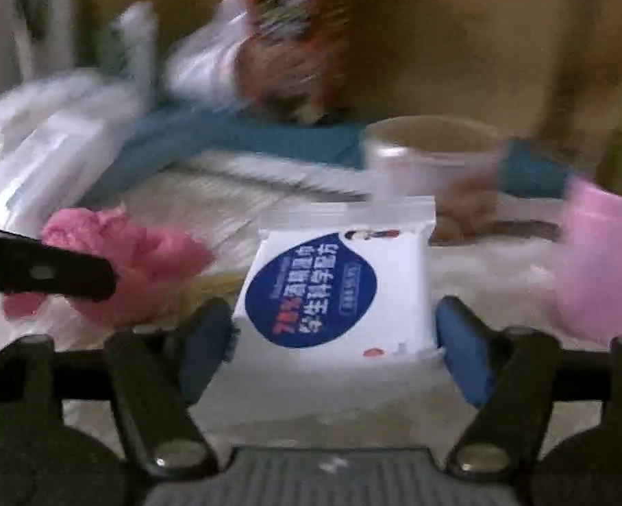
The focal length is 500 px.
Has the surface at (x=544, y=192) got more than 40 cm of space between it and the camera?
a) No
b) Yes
a)
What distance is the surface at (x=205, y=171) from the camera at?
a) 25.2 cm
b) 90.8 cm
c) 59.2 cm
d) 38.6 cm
d)
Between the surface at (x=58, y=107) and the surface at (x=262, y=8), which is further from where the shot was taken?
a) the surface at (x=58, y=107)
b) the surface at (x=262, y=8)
b)
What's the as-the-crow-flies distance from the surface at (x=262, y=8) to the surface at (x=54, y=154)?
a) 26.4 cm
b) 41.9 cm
a)
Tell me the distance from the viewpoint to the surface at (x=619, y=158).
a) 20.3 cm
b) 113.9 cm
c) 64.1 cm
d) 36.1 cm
d)
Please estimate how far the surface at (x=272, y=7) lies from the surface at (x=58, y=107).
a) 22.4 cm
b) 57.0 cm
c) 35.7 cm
a)
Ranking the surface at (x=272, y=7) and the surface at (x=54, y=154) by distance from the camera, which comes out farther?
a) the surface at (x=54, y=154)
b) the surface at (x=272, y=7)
b)
